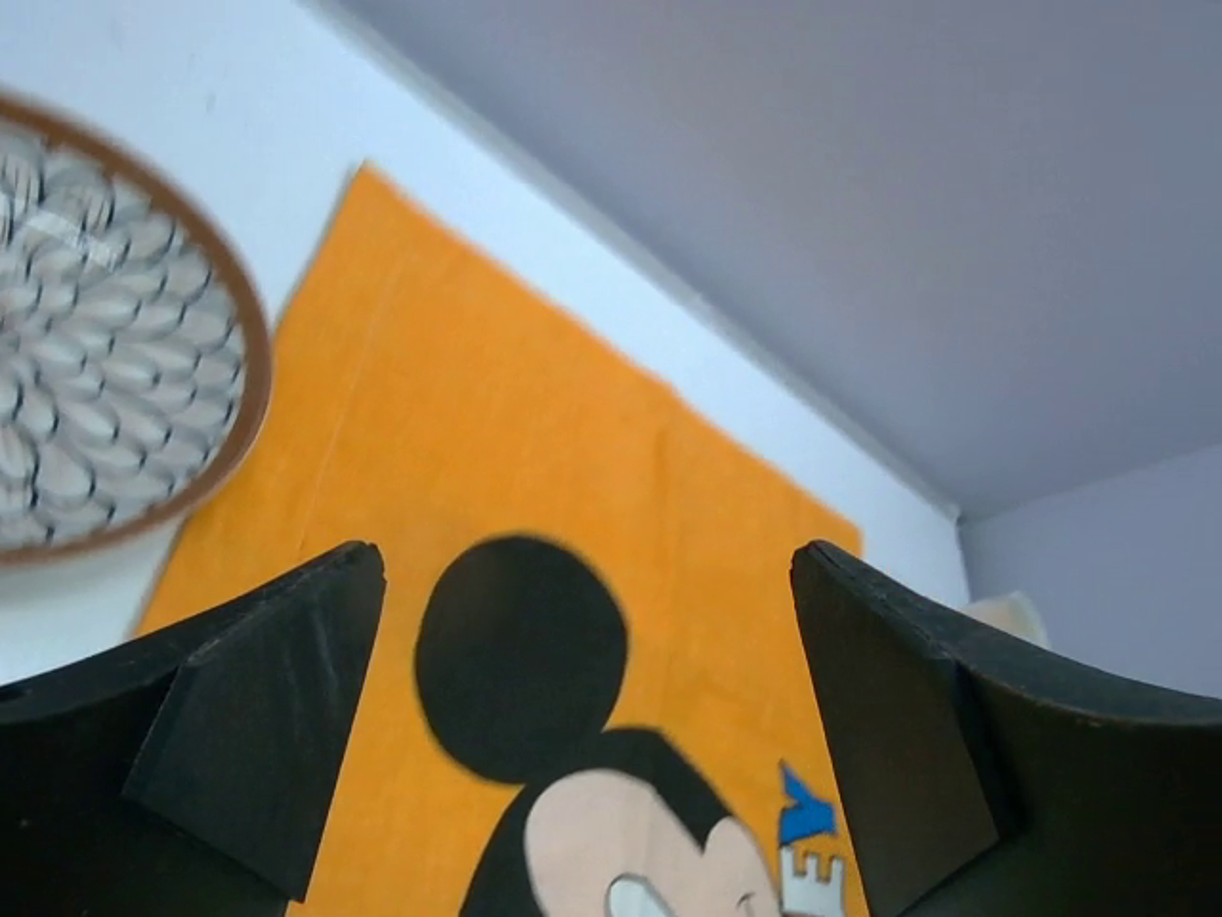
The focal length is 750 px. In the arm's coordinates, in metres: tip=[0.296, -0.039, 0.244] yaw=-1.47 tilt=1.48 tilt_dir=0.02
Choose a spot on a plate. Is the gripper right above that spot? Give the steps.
Plate: pixel (96, 365)
Going straight down, the gripper lands at: (206, 741)
Error right in the picture ≈ -0.086 m
Error up in the picture ≈ 0.144 m
Picture right, in the arm's axes = (cos(yaw), sin(yaw)) = (cos(-1.47), sin(-1.47)) = (0.101, -0.995)
Picture up, in the arm's axes = (-sin(yaw), cos(yaw)) = (0.995, 0.101)
Move = error right · picture right + error up · picture up = -0.086 · (0.101, -0.995) + 0.144 · (0.995, 0.101) = (0.135, 0.100) m
Target = tip + move = (0.296, -0.039) + (0.135, 0.100) = (0.431, 0.061) m
Length of the move = √(0.135² + 0.100²) = 0.168 m
Lined up (within 0.02 m)? 0.168 ≥ 0.02, so no
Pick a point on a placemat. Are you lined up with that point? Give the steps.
Placemat: pixel (575, 461)
Going straight down, the gripper lands at: (206, 741)
Error right in the picture ≈ 0.183 m
Error up in the picture ≈ 0.210 m
Picture right, in the arm's axes = (cos(yaw), sin(yaw)) = (cos(-1.47), sin(-1.47)) = (0.101, -0.995)
Picture up, in the arm's axes = (-sin(yaw), cos(yaw)) = (0.995, 0.101)
Move = error right · picture right + error up · picture up = 0.183 · (0.101, -0.995) + 0.210 · (0.995, 0.101) = (0.227, -0.161) m
Target = tip + move = (0.296, -0.039) + (0.227, -0.161) = (0.523, -0.200) m
Length of the move = √(0.227² + (-0.161)²) = 0.278 m
Lined up (within 0.02 m)? 0.278 ≥ 0.02, so no
